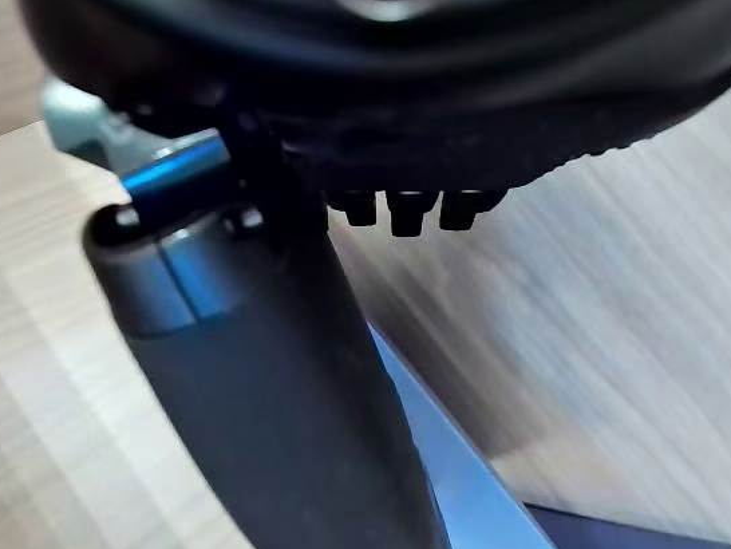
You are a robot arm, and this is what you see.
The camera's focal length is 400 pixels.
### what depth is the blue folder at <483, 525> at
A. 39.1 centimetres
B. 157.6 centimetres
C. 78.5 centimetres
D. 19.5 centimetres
D

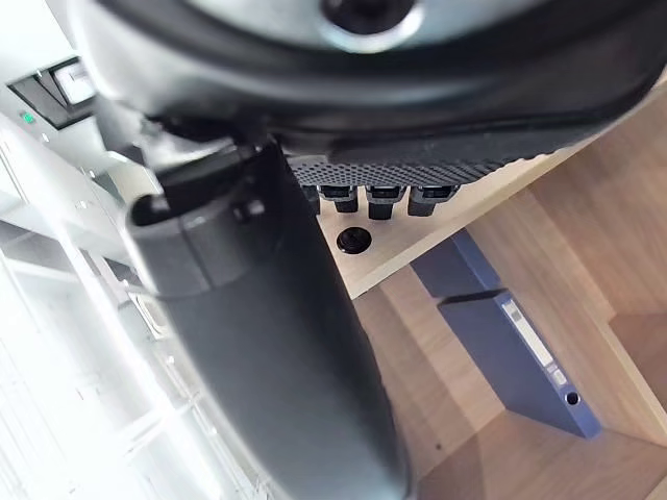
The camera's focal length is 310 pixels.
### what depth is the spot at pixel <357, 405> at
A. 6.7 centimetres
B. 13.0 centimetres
A

